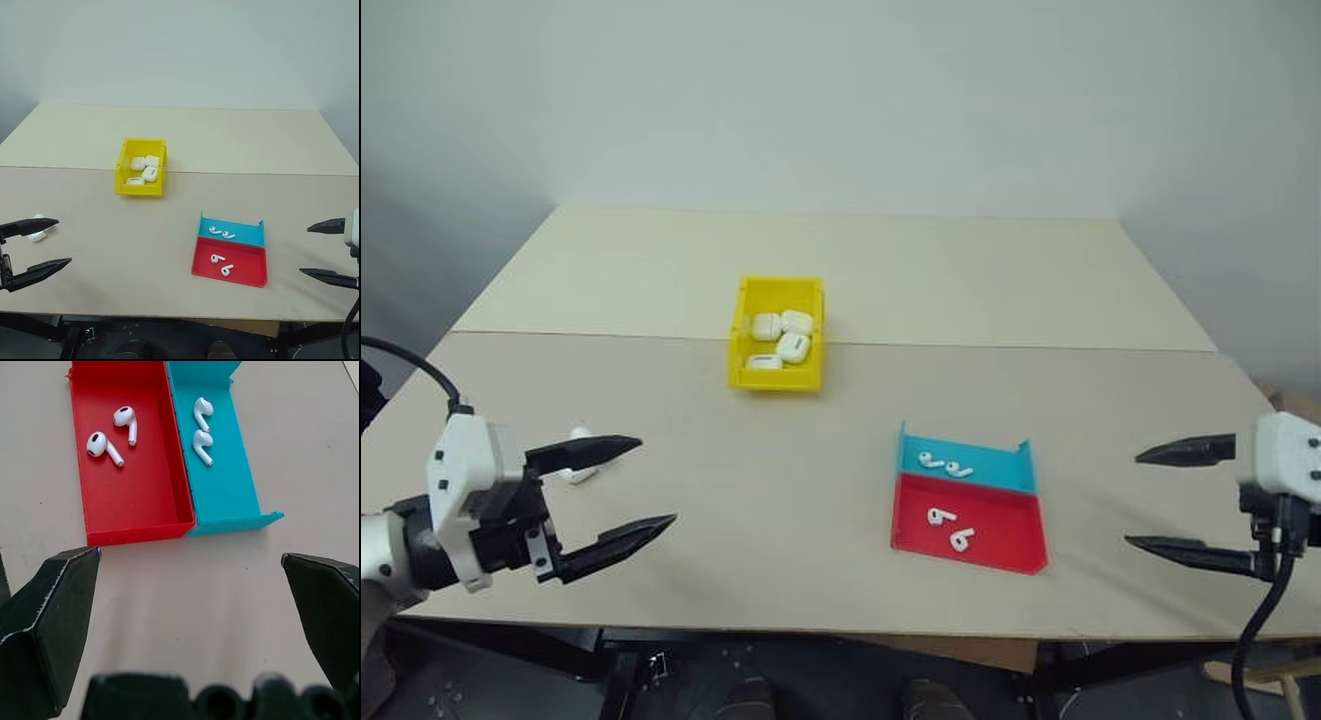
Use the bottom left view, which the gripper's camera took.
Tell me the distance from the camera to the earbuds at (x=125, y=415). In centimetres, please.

about 23.2 cm

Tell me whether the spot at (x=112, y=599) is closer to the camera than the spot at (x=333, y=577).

no

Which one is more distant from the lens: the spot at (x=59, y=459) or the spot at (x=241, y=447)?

the spot at (x=241, y=447)

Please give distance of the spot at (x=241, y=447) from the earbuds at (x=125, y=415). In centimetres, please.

about 10.9 cm

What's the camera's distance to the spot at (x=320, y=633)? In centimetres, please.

about 8.2 cm

